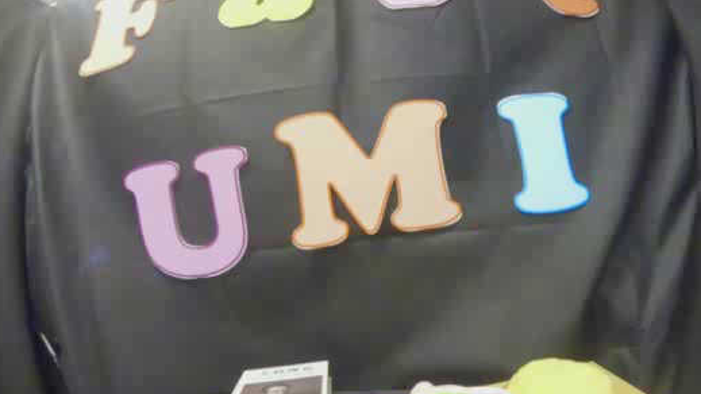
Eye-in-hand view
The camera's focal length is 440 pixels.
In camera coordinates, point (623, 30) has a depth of 37.6in.
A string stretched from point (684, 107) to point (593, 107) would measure 9.9in.
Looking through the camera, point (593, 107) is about 37.9in away.
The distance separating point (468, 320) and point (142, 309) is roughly 31.7in.
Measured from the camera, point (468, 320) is 36.8in away.
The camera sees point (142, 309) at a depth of 39.7in.
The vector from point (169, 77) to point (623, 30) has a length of 46.9in.
